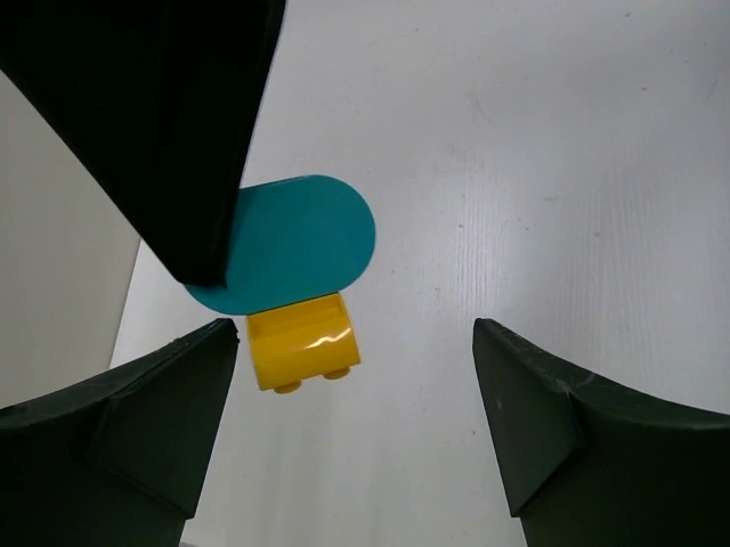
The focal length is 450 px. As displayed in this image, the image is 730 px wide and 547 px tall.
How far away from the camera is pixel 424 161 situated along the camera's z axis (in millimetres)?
484

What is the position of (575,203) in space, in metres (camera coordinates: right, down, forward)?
(0.191, -0.071, 0.409)

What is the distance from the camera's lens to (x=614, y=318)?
0.371 m

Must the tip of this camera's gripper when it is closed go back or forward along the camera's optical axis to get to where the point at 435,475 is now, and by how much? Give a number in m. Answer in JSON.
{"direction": "forward", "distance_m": 0.243}

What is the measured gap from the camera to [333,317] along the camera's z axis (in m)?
0.139

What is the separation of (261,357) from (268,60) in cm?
8.0

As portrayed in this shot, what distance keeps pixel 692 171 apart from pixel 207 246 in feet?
1.372

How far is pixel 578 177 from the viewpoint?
0.414 meters

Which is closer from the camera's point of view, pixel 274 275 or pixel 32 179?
pixel 274 275

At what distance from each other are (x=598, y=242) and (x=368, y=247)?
1.058 ft

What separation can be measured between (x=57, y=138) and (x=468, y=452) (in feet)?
1.905

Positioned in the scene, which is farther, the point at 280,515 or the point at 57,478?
the point at 280,515

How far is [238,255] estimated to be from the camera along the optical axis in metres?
0.134

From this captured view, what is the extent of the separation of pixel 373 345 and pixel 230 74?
0.362m

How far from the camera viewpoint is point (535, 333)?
39.2 centimetres

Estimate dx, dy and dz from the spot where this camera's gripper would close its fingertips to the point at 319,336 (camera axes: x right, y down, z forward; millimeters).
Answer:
(-9, 1, -15)

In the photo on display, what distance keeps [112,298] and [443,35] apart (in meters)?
0.538

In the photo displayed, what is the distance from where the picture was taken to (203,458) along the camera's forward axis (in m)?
0.125

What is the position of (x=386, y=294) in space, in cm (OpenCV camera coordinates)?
(1.8, 1.5, 45.8)

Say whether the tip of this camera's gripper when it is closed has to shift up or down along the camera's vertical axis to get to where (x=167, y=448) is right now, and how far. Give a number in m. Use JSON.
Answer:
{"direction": "down", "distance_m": 0.023}

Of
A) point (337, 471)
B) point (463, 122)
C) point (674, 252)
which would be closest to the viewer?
point (674, 252)

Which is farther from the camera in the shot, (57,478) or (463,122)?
(463,122)

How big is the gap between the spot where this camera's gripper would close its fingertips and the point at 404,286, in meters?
0.306

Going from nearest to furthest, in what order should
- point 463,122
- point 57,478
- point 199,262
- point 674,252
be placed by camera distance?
point 57,478
point 199,262
point 674,252
point 463,122

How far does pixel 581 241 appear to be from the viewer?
0.398 meters

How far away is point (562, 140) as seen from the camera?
0.430 meters

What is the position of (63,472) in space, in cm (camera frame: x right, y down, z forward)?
(-4.7, 3.0, 6.8)
